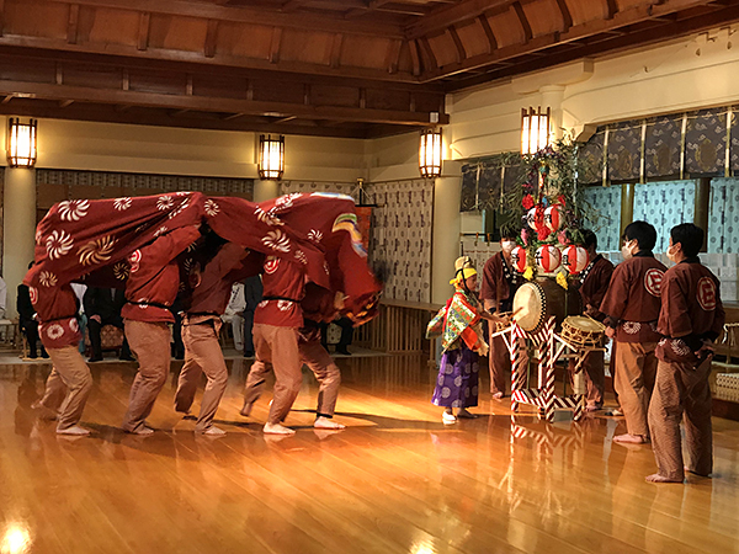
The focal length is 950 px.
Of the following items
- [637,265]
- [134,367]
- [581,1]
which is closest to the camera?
[637,265]

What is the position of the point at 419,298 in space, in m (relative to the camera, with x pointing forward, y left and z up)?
(13.83, -0.73, -0.31)

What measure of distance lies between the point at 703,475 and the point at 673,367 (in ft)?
2.86

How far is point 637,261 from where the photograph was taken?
738 centimetres

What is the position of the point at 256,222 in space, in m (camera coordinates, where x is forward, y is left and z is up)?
(7.41, 0.88, 0.43)

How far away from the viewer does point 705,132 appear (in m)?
8.91

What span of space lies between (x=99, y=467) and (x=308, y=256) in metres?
2.29

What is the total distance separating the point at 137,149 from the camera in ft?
45.1

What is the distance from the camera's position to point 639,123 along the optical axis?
970cm

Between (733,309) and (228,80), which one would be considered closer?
(733,309)

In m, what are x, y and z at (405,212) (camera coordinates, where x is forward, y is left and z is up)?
(14.06, -0.54, 0.96)

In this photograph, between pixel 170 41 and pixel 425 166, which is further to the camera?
pixel 425 166

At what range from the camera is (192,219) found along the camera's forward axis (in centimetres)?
723

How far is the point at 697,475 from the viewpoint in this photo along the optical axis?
642cm

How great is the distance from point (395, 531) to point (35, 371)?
706cm

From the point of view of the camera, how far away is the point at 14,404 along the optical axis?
28.7 ft

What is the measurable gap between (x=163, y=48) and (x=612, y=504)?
7.48 metres

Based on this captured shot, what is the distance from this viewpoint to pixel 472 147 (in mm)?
12375

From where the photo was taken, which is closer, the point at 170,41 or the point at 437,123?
the point at 170,41

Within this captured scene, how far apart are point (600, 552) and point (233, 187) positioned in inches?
421

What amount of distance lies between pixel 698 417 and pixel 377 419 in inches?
116

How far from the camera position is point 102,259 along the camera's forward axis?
24.1ft

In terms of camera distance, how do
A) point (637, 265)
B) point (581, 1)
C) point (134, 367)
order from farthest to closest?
point (134, 367) > point (581, 1) > point (637, 265)
